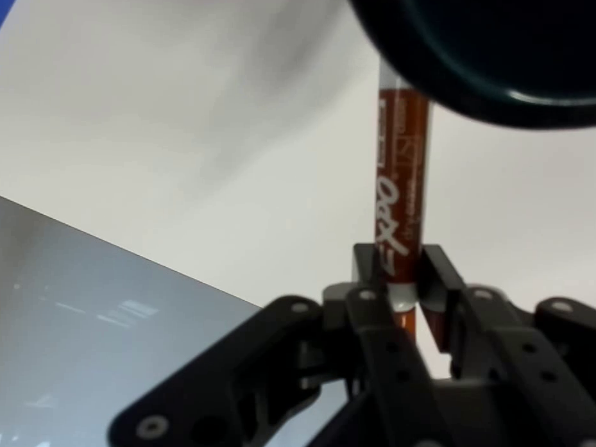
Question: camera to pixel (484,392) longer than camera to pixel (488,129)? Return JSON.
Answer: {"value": false}

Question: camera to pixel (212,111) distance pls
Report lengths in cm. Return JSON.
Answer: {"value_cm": 22.2}

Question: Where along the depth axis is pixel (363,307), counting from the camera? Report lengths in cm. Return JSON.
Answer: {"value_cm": 12.0}

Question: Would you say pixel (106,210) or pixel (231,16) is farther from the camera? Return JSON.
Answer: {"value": "pixel (106,210)"}

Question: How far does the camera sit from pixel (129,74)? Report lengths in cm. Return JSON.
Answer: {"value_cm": 20.7}

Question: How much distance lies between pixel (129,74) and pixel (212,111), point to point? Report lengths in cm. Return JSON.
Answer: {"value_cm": 3.8}

